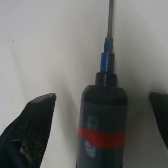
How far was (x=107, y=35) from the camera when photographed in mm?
106

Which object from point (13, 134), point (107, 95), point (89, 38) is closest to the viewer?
point (13, 134)

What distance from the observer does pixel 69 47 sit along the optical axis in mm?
125

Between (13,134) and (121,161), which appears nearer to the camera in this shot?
(13,134)

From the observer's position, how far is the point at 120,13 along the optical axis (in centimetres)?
10.4

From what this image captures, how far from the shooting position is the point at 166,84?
0.299 ft

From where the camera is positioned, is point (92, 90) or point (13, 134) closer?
point (13, 134)

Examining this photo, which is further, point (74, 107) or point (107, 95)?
point (74, 107)

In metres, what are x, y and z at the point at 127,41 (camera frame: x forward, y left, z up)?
(0.101, -0.032, 0.032)

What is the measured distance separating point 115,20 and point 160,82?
0.06 metres

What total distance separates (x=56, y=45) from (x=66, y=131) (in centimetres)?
7.8

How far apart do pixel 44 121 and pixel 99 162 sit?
40 millimetres

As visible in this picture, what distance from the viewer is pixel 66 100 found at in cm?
12.1

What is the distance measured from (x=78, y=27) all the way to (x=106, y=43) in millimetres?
33

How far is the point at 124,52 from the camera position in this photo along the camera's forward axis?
0.10 metres

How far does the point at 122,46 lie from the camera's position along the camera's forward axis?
103 mm

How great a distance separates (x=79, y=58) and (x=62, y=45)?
0.074ft

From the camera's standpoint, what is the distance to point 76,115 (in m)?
0.12

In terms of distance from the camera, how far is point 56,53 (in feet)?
0.43

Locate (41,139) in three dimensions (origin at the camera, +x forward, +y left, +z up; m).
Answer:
(0.074, 0.023, -0.029)

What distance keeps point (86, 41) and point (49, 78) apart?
0.05m

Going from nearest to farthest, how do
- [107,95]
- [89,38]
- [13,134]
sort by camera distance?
1. [13,134]
2. [107,95]
3. [89,38]

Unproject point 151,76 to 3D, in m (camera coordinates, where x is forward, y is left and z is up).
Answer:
(0.095, -0.047, 0.005)
